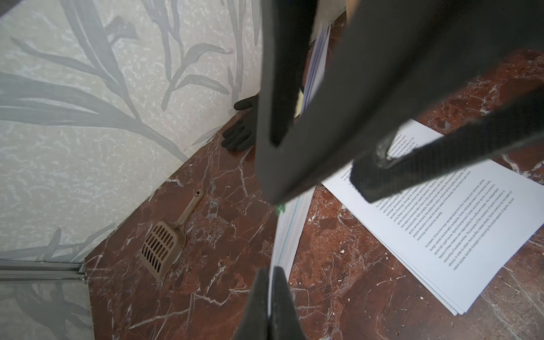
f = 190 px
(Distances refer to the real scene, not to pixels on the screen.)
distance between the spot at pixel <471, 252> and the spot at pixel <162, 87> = 61.2 cm
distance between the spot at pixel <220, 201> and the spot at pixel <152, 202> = 20.5 cm
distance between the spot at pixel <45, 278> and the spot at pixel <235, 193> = 48.7 cm
